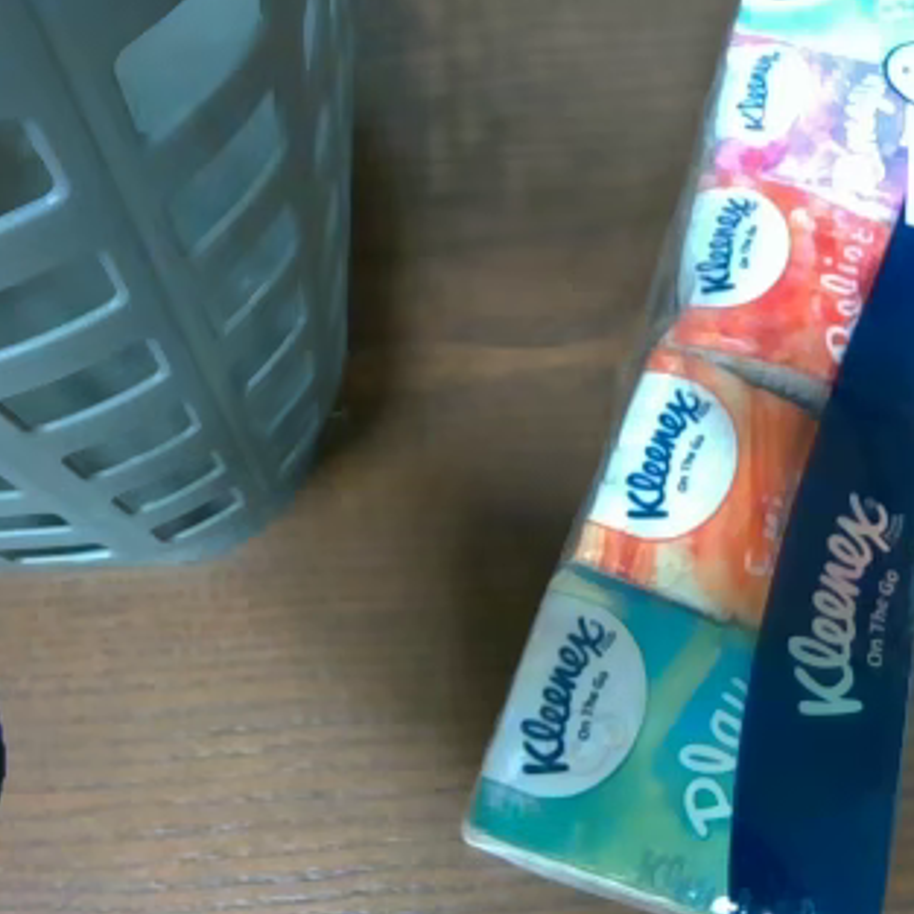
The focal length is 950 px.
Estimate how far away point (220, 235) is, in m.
0.123
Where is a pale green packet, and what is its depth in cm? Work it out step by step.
Pixel: (608, 763)
Endpoints: (507, 703), (734, 779)
Size in the image = √((734 − 507)² + (779 − 703)²) = 239 px
Actual size ≈ 4.2 cm
Depth = focal length × actual size / size in the image = 950 × 4.2 / 239 = 16.7 cm
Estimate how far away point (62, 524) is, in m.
0.171
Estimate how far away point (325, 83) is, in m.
0.151
